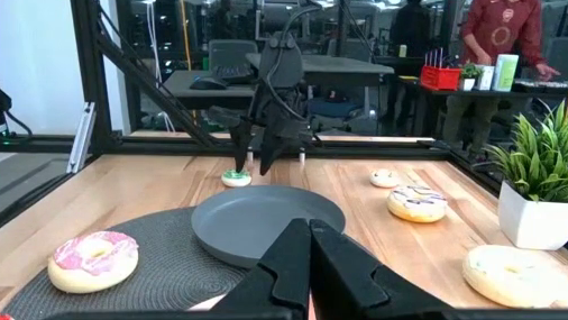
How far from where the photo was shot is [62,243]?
42.8 centimetres

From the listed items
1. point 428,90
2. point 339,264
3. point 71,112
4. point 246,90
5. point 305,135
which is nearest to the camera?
point 339,264

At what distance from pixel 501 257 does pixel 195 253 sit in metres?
0.333

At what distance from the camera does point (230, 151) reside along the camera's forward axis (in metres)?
0.755

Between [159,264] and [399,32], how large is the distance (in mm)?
3663

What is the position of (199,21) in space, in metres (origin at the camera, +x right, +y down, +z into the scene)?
(-0.761, -1.236, 3.287)

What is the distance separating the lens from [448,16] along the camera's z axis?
3.537 metres

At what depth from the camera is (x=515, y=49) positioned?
248.2cm

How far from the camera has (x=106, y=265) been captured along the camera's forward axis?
34.8 cm

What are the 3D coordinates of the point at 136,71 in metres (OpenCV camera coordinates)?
(-0.281, -0.169, 0.692)

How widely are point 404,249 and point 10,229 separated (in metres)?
0.497

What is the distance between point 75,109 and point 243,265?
10.907 ft

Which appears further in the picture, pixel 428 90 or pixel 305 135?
pixel 428 90

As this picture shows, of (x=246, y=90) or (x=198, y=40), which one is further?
(x=198, y=40)

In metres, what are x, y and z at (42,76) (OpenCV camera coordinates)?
(-1.920, -0.659, 2.849)

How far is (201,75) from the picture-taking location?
54.55 inches

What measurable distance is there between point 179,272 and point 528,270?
35.8 centimetres

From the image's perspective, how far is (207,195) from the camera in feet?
1.865

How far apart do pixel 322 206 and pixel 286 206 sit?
5.4cm

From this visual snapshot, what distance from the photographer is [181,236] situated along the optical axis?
0.450 meters

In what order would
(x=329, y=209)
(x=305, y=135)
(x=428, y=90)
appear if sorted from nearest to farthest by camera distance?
(x=329, y=209) → (x=305, y=135) → (x=428, y=90)

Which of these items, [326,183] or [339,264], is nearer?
[339,264]

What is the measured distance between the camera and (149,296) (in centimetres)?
34.3
